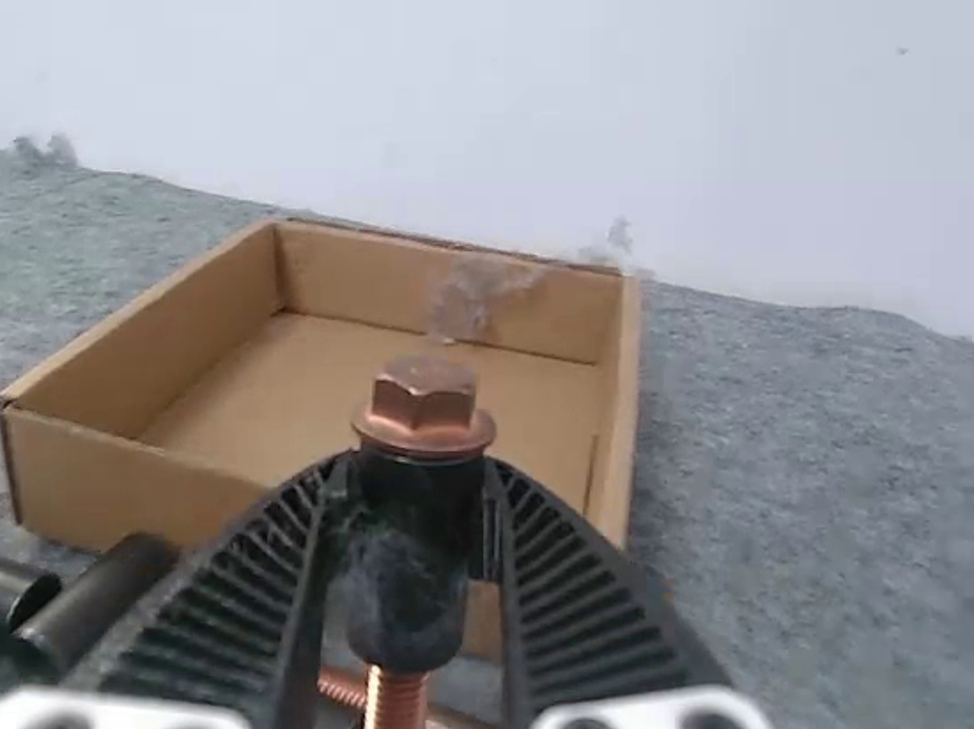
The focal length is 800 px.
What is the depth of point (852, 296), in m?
0.44
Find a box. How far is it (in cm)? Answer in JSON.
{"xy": [218, 384], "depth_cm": 31.2}
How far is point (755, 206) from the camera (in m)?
0.44
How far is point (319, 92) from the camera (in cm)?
47.8
